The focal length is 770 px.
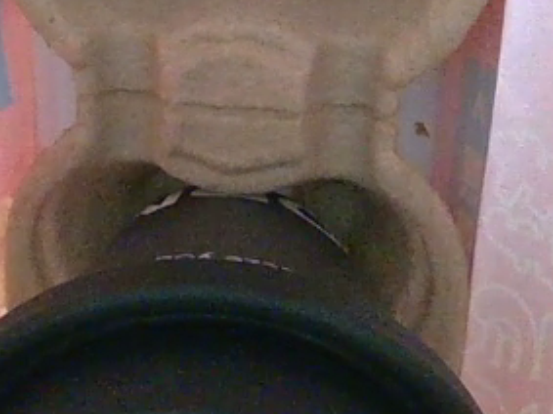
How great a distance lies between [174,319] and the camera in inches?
3.32

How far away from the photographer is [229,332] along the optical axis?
0.276 ft

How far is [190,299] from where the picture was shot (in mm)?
83

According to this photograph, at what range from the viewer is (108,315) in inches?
3.27
